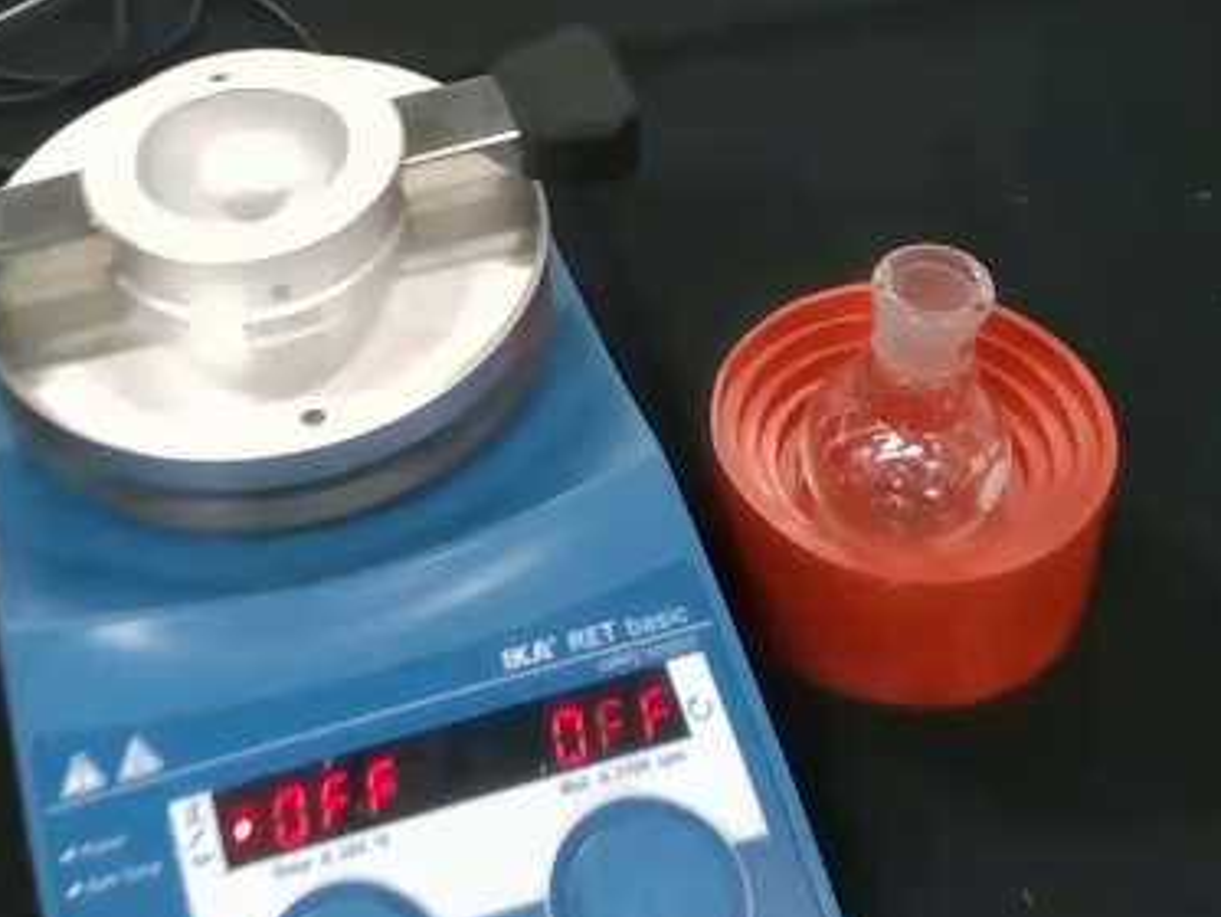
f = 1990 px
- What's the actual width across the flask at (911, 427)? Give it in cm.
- The estimated width of the flask at (911, 427) is 4.1 cm.
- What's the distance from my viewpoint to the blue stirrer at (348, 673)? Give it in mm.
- The blue stirrer at (348, 673) appears at a camera distance of 438 mm.
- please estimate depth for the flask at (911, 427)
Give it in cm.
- The flask at (911, 427) sits 46.9 cm from the camera.
